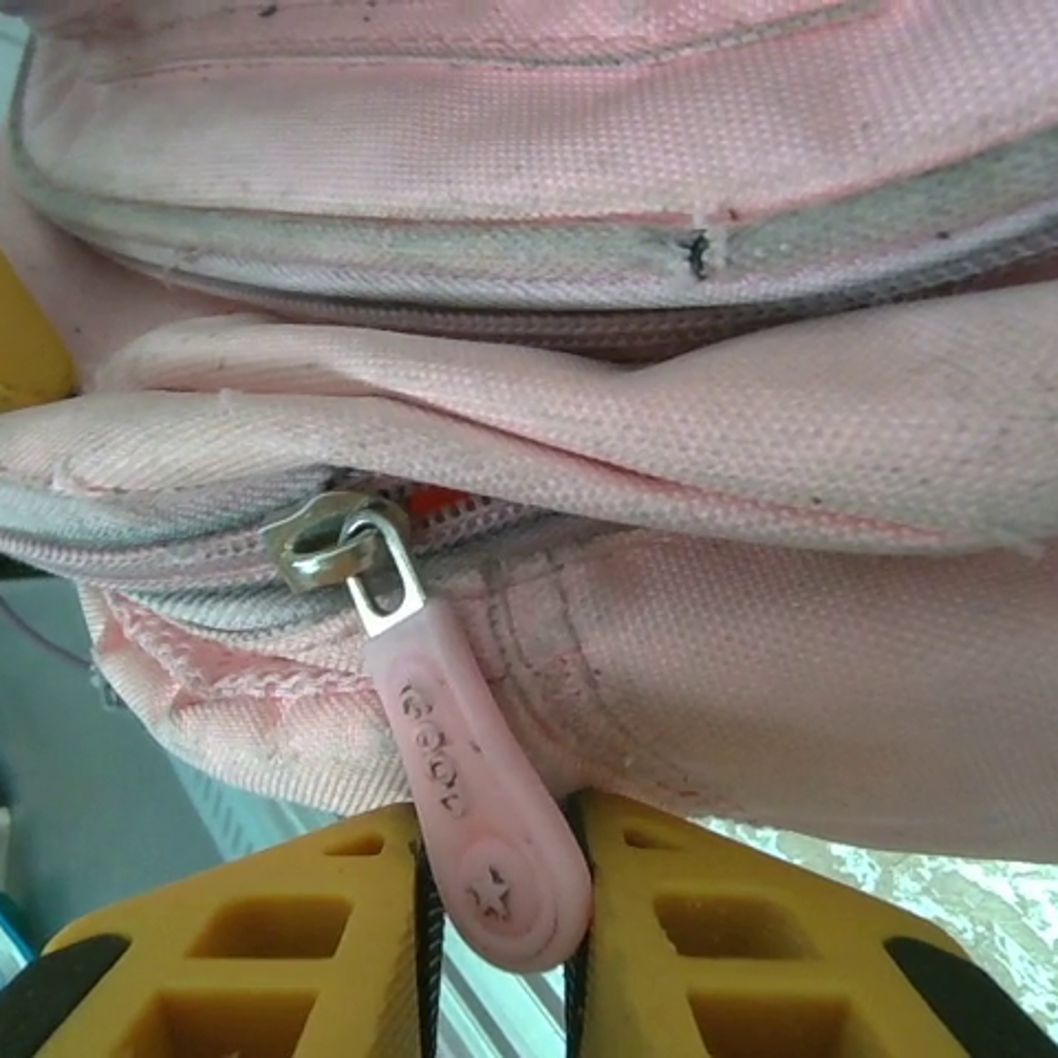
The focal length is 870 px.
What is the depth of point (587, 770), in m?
0.08
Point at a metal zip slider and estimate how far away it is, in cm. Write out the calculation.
Pixel: (501, 849)
Opposite edges: (340, 532), (556, 964)
Apparent size = sqrt((556 - 340)**2 + (964 - 532)**2) = 483 px
Actual size ~ 4.0 cm
Distance = focal length * actual size / apparent size = 870 * 4.0 / 483 = 7.2 cm
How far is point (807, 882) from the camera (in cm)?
7.1
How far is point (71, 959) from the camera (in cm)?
6.0
